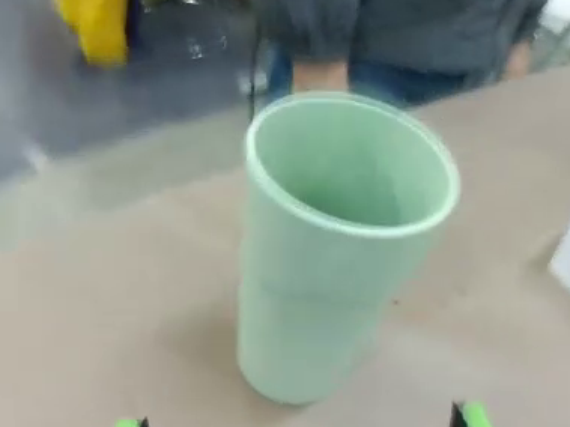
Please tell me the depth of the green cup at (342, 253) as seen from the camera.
0.197 m
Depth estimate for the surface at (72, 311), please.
0.330 m
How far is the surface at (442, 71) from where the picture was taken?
0.622 m
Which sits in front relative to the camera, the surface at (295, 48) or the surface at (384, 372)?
the surface at (384, 372)
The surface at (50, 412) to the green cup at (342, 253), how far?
0.202 m
